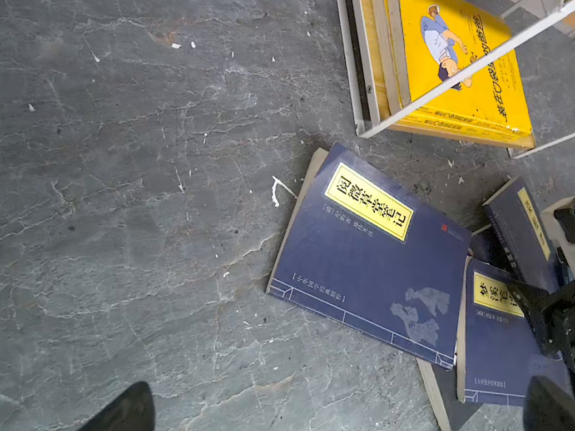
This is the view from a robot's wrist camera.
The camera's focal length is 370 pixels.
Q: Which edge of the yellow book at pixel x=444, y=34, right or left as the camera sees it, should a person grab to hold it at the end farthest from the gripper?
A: right
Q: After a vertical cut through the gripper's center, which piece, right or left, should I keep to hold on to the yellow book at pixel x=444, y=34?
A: right
